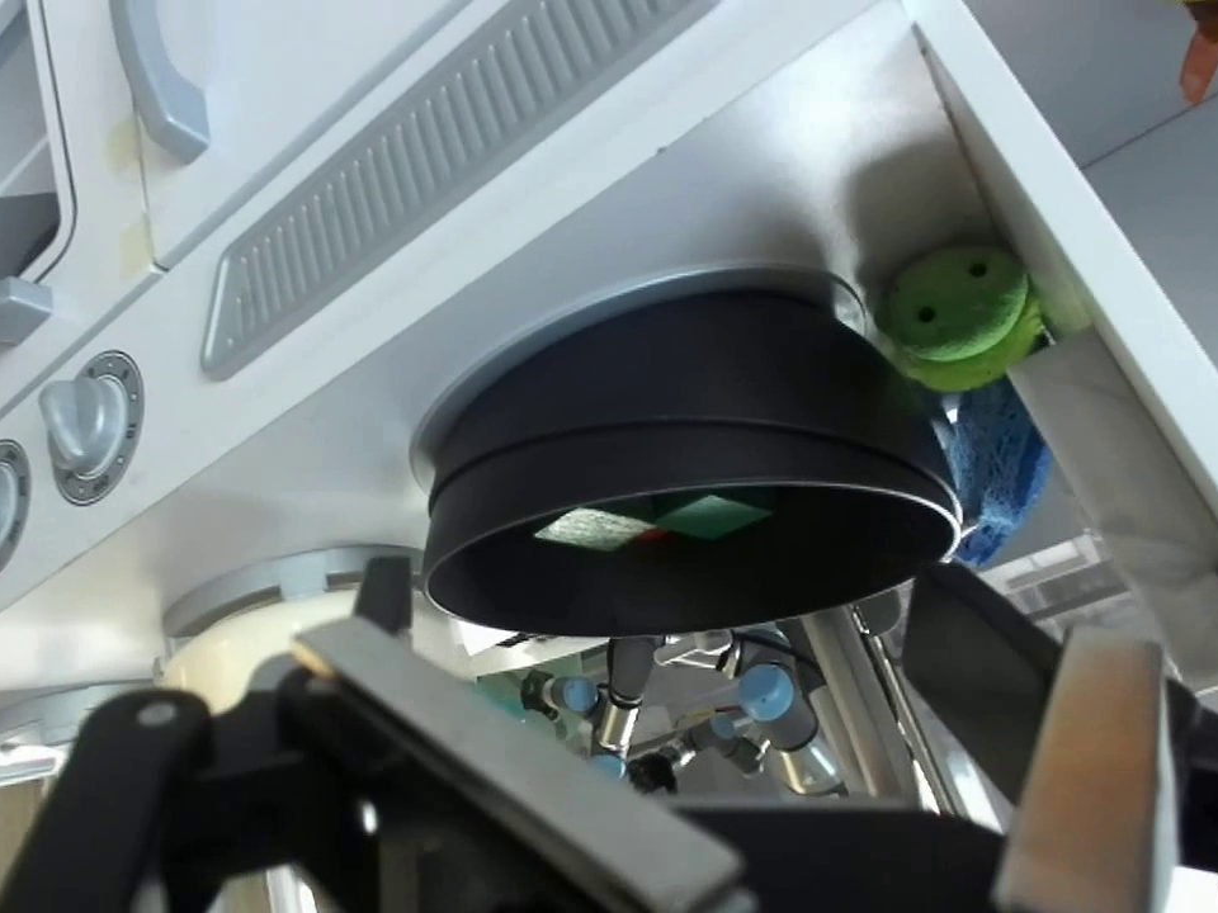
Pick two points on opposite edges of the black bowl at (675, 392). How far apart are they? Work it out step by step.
True size: about 14.4 cm
Edges: (431, 494), (936, 432)
Apparent size = sqrt((936 - 431)^2 + (494 - 432)^2) = 509 px
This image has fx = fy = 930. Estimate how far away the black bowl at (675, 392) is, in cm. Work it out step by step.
Distance from the camera = focal length * true size / apparent size = 930 * 14.4 / 509 = 26.3 cm
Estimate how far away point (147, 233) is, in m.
0.344
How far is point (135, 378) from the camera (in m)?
0.328
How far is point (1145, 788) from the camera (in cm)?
8.8
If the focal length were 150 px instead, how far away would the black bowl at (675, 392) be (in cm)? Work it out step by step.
Distance from the camera = focal length * true size / apparent size = 150 * 14.4 / 509 = 4.2 cm
